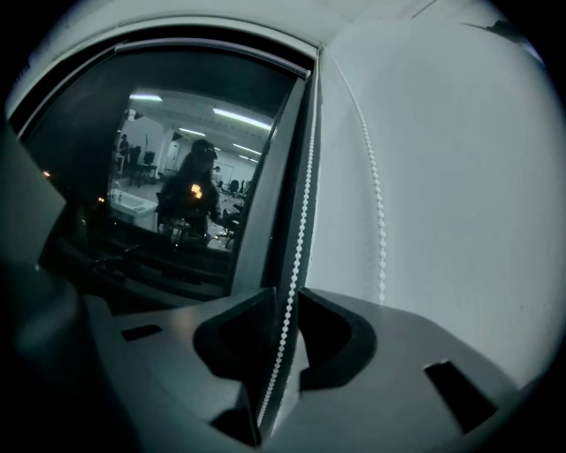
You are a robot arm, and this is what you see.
A string stretched from the point at x=302, y=150 to the point at x=252, y=194 would measure 94mm.
Of the point at x=319, y=198 and the point at x=324, y=118, the one farther from the camera is the point at x=324, y=118.
A straight line from the point at x=308, y=140 to the point at x=324, y=118 would be 84mm long.
